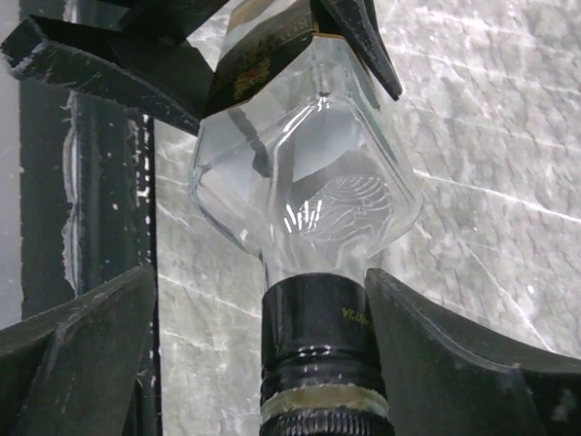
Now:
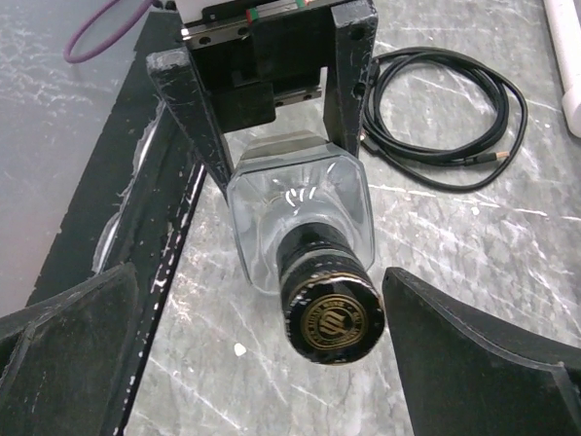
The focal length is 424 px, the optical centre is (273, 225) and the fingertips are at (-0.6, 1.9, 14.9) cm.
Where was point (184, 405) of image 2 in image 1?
[209, 313]
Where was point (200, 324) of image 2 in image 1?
[200, 225]
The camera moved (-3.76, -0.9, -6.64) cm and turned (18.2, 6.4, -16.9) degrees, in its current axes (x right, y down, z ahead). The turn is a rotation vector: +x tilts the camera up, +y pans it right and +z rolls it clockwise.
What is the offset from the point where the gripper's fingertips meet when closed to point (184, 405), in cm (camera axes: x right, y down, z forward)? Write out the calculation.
Match in image 1: (209, 313)
Lens distortion: small
With the camera's turn undone = (209, 313) rotated by (-18.2, -6.4, 16.9) degrees = (100, 437)
Shift in x = 100 - 184 = -84 px
Pixels from centre = 100 - 273 = -173 px
Depth = (focal length * move right - pixels from centre * move ahead) / shift = (424 * (-3.76) - (-173) * (-6.64)) / (-84) = (-1594.24 - 1148.72) / (-84) = -2742.96 / (-84) = 32.7 cm
Right of the camera = (x - centre x) * depth / focal length = (184 - 273) * 32.7 / 424 = -6.9 cm
Down from the camera = (y - centre y) * depth / focal length = (405 - 225) * 32.7 / 424 = 13.9 cm
From the fingertips = (right, down, depth) - fingertips = (-6.9, 13.9, 32.7) - (-0.6, 1.9, 14.9) = (-6.3, 12.0, 17.8) cm
Would closing now pinch that exact spot? no
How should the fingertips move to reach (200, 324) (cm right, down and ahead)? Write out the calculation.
Match in image 1: (200, 225)
Lens distortion: small
With the camera's turn undone = (200, 225) rotated by (-18.2, -6.4, 16.9) degrees = (129, 333)
Shift in x = 129 - 200 = -71 px
Pixels from centre = 129 - 273 = -144 px
Depth = (focal length * move right - pixels from centre * move ahead) / shift = (424 * (-3.76) - (-144) * (-6.64)) / (-71) = (-1594.24 - 956.16) / (-71) = -2550.4 / (-71) = 35.9 cm
Right of the camera = (x - centre x) * depth / focal length = (200 - 273) * 35.9 / 424 = -6.2 cm
Down from the camera = (y - centre y) * depth / focal length = (324 - 225) * 35.9 / 424 = 8.4 cm
From the fingertips = (right, down, depth) - fingertips = (-6.2, 8.4, 35.9) - (-0.6, 1.9, 14.9) = (-5.6, 6.5, 21.0) cm
Would closing now pinch that exact spot? no
